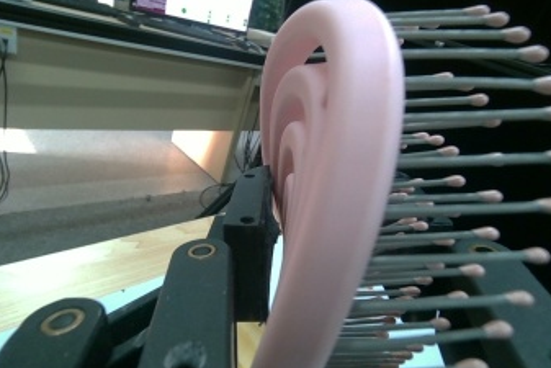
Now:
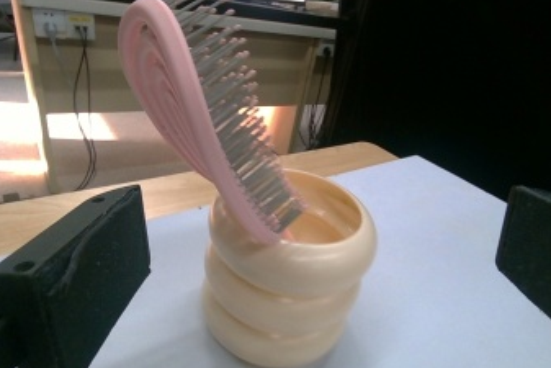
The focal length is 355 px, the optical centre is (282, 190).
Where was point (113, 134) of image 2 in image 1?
[31, 146]
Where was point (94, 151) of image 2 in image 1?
[7, 170]
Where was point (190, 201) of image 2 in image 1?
[115, 276]
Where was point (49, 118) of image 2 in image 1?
out of view
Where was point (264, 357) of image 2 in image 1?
out of view
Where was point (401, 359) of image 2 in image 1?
out of view
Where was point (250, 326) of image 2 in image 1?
out of view
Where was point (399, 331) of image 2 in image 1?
out of view
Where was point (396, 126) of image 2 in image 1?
hidden
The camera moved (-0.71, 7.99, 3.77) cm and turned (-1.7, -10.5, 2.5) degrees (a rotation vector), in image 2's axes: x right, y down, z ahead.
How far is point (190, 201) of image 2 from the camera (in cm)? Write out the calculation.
In image 1: (115, 276)
Lens distortion: small
Corrected for the turn = (115, 276) rotated by (1.7, 10.5, -2.5) degrees = (193, 265)
Parallax in y = 265 − 201 = 64 px
Pixels from centre = 265 − 190 = 75 px
Depth = (focal length × move down − pixels from centre × move ahead) / parallax = (355 × 7.99 − 75 × 3.77) / 64 = (2836.45 − 282.75) / 64 = 2553.7 / 64 = 39.9 cm
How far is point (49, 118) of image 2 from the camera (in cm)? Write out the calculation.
In image 1: out of view, so can't triangulate
Depth by eye ≈ 135.0 cm
